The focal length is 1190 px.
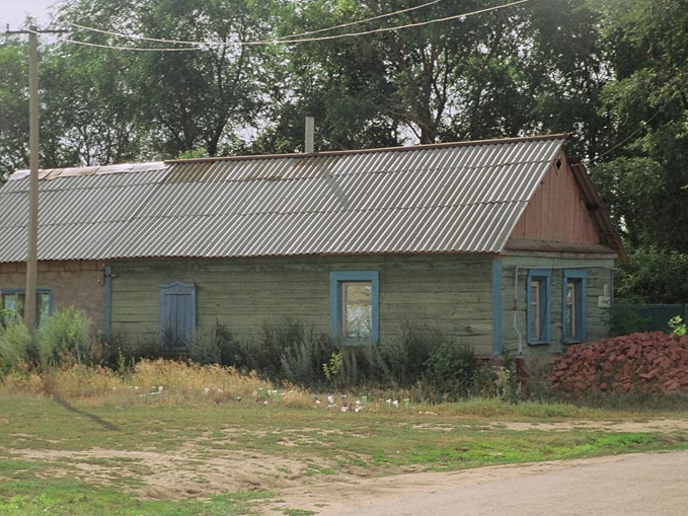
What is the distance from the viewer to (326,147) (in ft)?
158

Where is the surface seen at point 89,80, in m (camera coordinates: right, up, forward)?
(-11.59, 8.08, 54.18)

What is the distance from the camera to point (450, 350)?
23.8 m

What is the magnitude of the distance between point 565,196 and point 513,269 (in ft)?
12.1

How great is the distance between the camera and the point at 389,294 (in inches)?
1003

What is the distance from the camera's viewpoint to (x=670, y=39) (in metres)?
32.8

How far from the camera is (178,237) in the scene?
28654mm

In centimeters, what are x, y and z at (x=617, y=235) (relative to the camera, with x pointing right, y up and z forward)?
(692, 56, 3031)

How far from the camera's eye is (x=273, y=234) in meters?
27.3

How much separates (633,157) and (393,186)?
14652mm

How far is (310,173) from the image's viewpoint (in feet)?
98.2

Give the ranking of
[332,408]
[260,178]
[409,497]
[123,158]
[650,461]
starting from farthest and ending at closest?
[123,158]
[260,178]
[332,408]
[650,461]
[409,497]

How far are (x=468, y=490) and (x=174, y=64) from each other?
138ft

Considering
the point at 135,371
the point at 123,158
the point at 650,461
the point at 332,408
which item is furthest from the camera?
the point at 123,158

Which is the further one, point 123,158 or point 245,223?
point 123,158

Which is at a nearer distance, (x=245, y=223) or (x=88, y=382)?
(x=88, y=382)

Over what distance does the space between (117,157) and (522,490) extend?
4565 cm

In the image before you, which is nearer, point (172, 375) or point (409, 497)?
point (409, 497)

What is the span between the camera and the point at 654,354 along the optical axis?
23.3 meters

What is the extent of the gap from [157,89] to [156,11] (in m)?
4.51

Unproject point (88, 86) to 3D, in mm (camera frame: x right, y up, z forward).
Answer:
(-11666, 7825, 54305)

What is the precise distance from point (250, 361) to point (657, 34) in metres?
15.2

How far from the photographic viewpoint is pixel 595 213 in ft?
97.3
